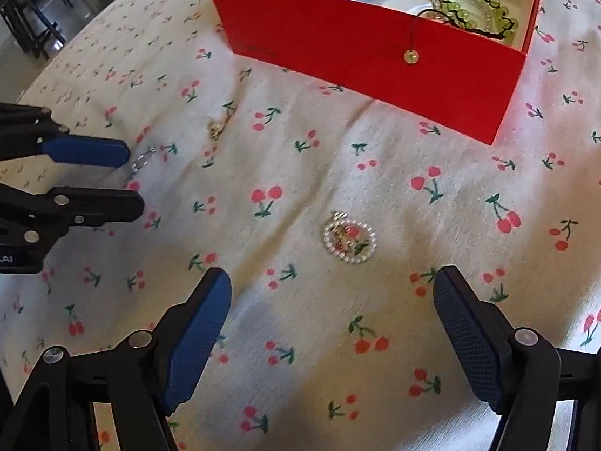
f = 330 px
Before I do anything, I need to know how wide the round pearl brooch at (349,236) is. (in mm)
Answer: Just about 23 mm.
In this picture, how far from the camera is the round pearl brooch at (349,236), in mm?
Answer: 136 mm or so.
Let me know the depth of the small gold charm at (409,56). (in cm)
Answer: About 12.8 cm from the camera.
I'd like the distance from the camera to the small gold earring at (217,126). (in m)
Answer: Its depth is about 0.177 m.
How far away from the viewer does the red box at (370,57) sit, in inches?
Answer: Around 5.8 in.
